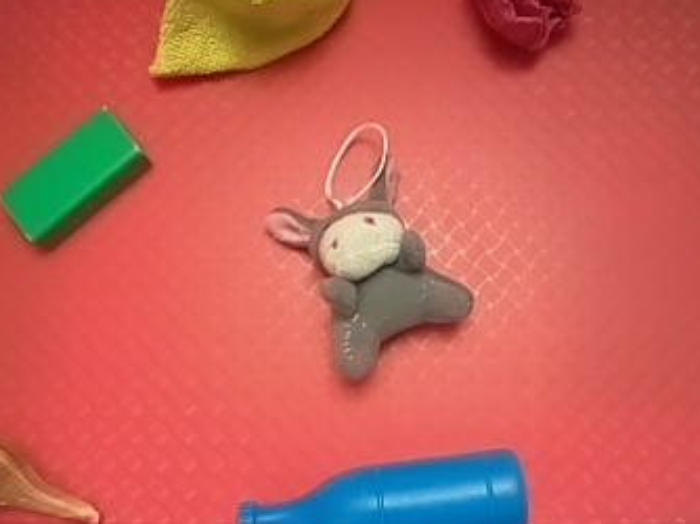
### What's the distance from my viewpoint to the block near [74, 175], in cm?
Roughly 30.5 cm

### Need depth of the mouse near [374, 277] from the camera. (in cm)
Roughly 27.0 cm

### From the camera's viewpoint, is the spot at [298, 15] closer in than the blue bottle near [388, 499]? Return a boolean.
False

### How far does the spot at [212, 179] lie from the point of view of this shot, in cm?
Roughly 31.3 cm

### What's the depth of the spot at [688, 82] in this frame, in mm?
Roughly 316 mm

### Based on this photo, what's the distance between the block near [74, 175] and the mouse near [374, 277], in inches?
Roughly 5.5 in

